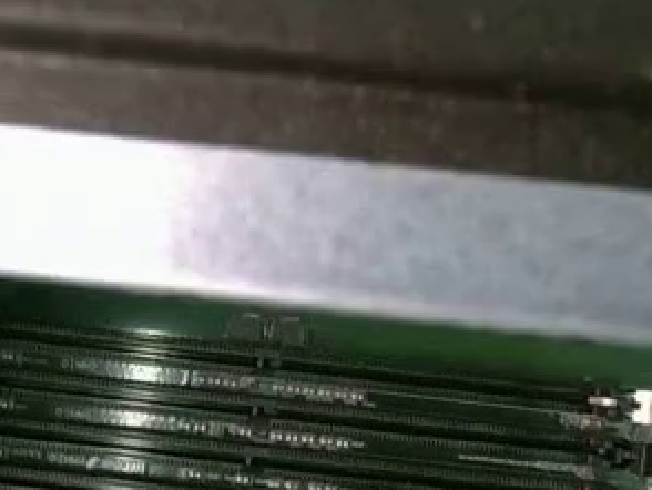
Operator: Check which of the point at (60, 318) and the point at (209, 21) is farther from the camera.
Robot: point at (60, 318)
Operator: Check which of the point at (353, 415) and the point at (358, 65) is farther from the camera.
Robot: point at (353, 415)
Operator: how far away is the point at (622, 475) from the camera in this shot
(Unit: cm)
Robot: 16.8
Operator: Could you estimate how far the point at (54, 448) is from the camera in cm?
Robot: 18.6
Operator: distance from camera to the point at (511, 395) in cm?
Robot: 18.0
